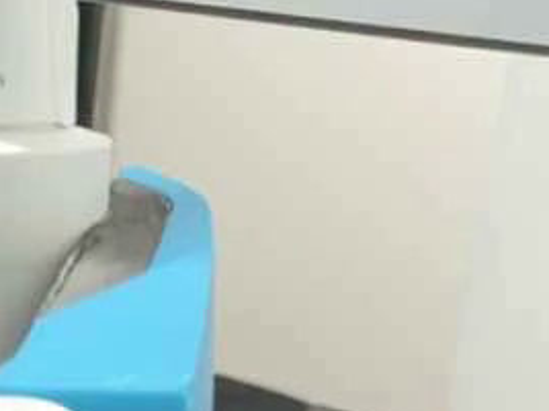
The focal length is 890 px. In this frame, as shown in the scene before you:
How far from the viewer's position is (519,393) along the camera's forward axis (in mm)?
484

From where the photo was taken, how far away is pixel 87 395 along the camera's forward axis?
79 millimetres

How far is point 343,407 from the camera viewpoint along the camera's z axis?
1.254 m

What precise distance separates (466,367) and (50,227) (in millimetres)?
490

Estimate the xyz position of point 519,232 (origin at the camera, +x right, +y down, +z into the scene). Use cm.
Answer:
(13.9, 1.5, 50.8)

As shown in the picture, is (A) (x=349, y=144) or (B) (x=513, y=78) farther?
(A) (x=349, y=144)

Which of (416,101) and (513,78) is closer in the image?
(513,78)

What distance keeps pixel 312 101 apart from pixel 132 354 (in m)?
1.140

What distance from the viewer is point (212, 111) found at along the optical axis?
1270 mm

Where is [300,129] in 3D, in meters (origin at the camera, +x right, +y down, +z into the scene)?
(0.035, -0.105, 1.224)

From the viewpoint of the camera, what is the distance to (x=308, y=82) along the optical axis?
1209mm

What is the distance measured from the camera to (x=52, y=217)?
113 millimetres

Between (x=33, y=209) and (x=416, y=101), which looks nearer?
(x=33, y=209)

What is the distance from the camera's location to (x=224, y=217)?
4.231ft

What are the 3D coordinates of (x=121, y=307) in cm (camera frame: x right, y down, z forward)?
(-1.6, 1.0, 9.4)

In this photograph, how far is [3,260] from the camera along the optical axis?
0.371 feet

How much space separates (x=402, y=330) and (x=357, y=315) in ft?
0.211

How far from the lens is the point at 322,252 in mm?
1239

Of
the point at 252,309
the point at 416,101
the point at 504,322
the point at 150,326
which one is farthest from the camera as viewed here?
the point at 252,309

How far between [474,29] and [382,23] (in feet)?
0.104

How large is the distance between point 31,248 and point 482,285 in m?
0.475

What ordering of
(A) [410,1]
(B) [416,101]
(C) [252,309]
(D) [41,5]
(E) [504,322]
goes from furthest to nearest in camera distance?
(C) [252,309] > (B) [416,101] > (E) [504,322] > (A) [410,1] > (D) [41,5]

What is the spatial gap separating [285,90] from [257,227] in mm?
201
